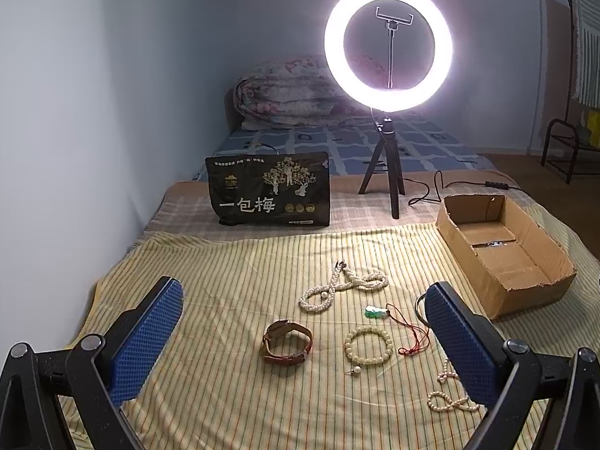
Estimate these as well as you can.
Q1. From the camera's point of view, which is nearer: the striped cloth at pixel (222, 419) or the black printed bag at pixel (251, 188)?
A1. striped cloth

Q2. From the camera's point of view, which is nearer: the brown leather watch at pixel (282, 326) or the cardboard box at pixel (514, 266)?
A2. brown leather watch

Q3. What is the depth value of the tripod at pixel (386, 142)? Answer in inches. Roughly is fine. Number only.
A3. 23

